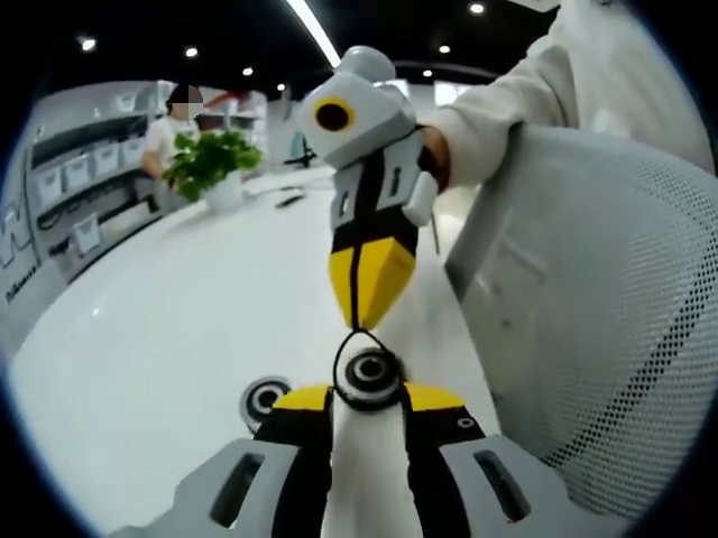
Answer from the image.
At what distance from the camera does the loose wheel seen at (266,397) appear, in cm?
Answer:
11.9 centimeters
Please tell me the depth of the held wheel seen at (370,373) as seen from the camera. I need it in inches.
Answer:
5.3 inches
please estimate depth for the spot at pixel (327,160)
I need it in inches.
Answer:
6.8 inches
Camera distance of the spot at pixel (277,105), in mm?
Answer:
3624 millimeters
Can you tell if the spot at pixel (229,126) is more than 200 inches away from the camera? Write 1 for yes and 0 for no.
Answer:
0
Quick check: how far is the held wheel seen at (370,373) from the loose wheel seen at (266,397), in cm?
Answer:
6.5 centimeters
